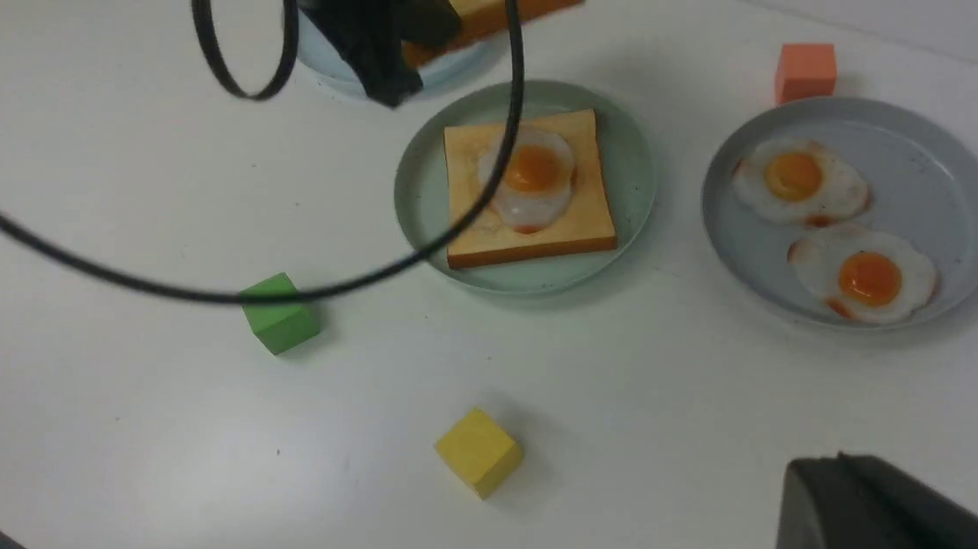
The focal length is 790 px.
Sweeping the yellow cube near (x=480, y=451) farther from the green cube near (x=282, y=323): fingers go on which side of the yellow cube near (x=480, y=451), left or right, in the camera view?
left
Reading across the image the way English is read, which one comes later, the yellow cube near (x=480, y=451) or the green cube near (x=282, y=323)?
the yellow cube
